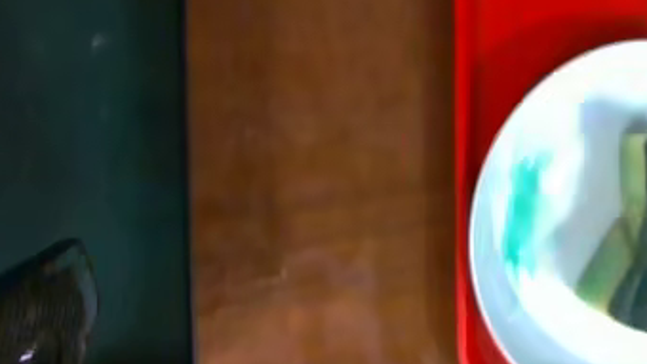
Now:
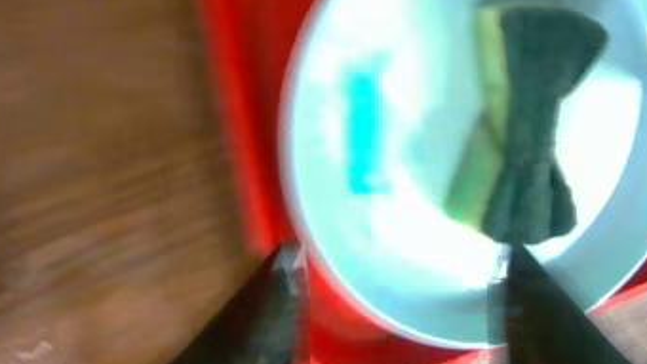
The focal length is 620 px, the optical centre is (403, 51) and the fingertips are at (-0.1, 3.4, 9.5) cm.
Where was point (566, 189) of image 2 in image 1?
out of view
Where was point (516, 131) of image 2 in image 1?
out of view
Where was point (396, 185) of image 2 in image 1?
[539, 262]
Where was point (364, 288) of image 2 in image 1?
[506, 341]
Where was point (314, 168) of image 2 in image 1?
[484, 233]
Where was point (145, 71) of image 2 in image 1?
[393, 135]
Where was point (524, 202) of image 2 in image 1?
out of view
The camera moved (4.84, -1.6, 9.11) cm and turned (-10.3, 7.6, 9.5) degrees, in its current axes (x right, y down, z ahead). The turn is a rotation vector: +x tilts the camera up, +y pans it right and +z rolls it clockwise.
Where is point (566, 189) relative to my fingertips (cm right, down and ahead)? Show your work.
Match in image 1: out of view, so can't triangulate
Depth by eye ≈ 28.1 cm
Right of the camera = (x - centre x) × depth / focal length = (566 - 403) × 28.1 / 620 = 7.4 cm
Down from the camera = (y - centre y) × depth / focal length = (189 - 51) × 28.1 / 620 = 6.3 cm
From the fingertips = (right, down, depth) - fingertips = (7.4, 6.3, 28.1) - (-0.1, 3.4, 9.5) = (7.5, 2.9, 18.6) cm
Would the fingertips close on that exact spot? no
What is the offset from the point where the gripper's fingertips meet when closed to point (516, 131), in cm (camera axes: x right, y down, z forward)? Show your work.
Match in image 1: out of view, so can't triangulate
Depth by eye ≈ 26.9 cm
Right of the camera = (x - centre x) × depth / focal length = (516 - 403) × 26.9 / 620 = 4.9 cm
Down from the camera = (y - centre y) × depth / focal length = (131 - 51) × 26.9 / 620 = 3.5 cm
From the fingertips = (right, down, depth) - fingertips = (4.9, 3.5, 26.9) - (-0.1, 3.4, 9.5) = (5.0, 0.1, 17.4) cm
Would the fingertips close on that exact spot? no
